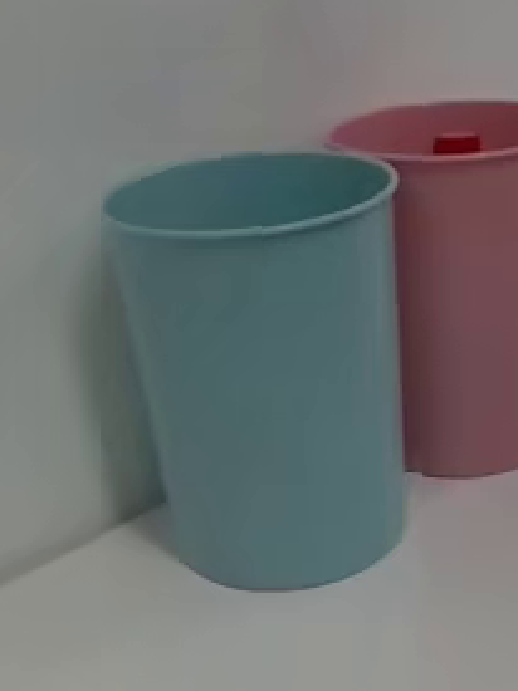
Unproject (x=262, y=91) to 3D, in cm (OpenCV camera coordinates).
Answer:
(0.4, -15.9, 65.8)

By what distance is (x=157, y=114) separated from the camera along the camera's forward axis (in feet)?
2.024

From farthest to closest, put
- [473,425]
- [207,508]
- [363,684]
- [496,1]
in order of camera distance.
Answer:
[496,1] → [473,425] → [207,508] → [363,684]

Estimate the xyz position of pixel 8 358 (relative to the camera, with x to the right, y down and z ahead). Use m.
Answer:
(-0.144, 0.009, 0.601)

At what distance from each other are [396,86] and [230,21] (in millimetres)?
147

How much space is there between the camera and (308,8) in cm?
66.1

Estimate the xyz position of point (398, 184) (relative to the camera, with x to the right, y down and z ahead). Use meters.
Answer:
(0.083, -0.094, 0.596)

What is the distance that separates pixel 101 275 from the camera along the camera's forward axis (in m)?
0.623

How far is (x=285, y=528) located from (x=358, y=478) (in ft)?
0.168

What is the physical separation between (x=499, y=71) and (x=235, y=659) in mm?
500

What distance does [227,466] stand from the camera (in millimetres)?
552

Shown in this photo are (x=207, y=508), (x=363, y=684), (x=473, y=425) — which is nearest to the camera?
(x=363, y=684)

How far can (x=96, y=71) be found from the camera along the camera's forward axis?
58.9 centimetres

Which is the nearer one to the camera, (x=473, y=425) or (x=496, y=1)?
(x=473, y=425)

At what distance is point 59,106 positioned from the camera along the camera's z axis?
22.88 inches

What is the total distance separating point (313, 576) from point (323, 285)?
18.1cm

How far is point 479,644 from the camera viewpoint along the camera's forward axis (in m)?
0.513

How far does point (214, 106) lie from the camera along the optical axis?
25.17 inches

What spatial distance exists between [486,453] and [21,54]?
0.370 meters

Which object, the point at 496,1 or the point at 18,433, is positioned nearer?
the point at 18,433

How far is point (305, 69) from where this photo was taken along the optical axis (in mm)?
672

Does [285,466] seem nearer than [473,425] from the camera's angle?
Yes

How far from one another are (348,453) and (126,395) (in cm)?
17.0
